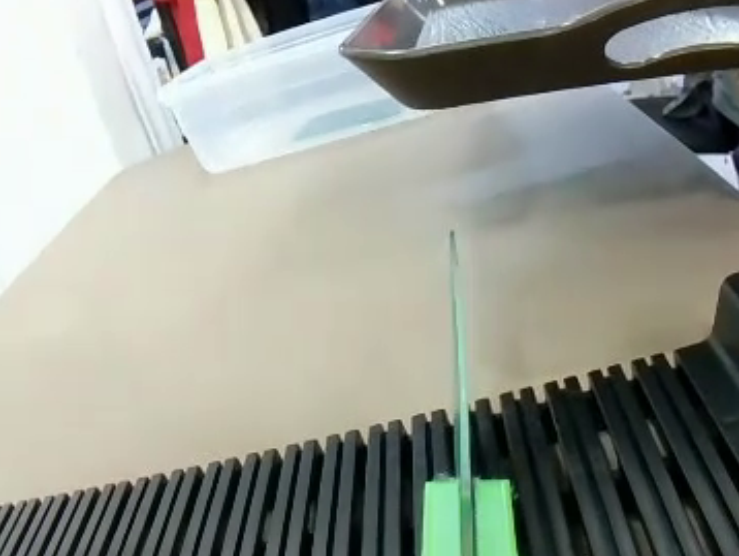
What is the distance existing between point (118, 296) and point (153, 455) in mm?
238

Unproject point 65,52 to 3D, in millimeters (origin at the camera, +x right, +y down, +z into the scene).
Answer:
(-823, -600, 1830)

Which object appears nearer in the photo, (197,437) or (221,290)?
(197,437)

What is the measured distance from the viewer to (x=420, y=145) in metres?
0.627

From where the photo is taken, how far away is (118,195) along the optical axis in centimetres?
84.9

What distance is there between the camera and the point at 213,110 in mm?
709

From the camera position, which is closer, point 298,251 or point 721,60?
point 721,60

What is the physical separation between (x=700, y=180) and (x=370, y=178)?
0.265m

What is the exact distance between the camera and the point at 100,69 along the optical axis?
1.917m

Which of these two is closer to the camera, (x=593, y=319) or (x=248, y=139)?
(x=593, y=319)

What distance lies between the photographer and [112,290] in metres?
0.546

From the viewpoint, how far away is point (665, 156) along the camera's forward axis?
448 millimetres

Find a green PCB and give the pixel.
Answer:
(461, 366)

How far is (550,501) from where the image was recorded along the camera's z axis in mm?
201

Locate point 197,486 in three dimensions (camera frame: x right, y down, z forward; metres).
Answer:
(-0.064, 0.075, 0.260)

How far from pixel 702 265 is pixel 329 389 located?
0.584 feet

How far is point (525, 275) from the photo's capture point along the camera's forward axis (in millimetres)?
361

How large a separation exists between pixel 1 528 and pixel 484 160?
15.98 inches
